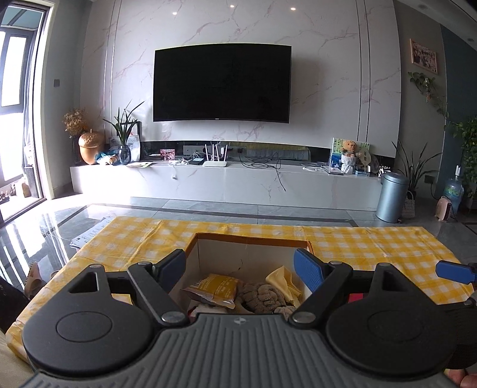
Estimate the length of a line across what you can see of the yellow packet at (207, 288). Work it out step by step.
True size ~ 7.4 cm
Endpoints: (190, 285), (236, 294)
Apparent size = sqrt((236 - 190)**2 + (294 - 285)**2) = 47 px
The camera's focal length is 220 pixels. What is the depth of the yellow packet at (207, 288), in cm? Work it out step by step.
Distance from the camera = focal length * true size / apparent size = 220 * 7.4 / 47 = 34.6 cm
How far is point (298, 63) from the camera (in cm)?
162.3
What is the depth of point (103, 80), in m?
1.765
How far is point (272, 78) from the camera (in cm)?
159.8
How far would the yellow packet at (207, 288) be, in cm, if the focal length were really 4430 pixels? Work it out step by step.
Distance from the camera = focal length * true size / apparent size = 4430 * 7.4 / 47 = 697.5 cm
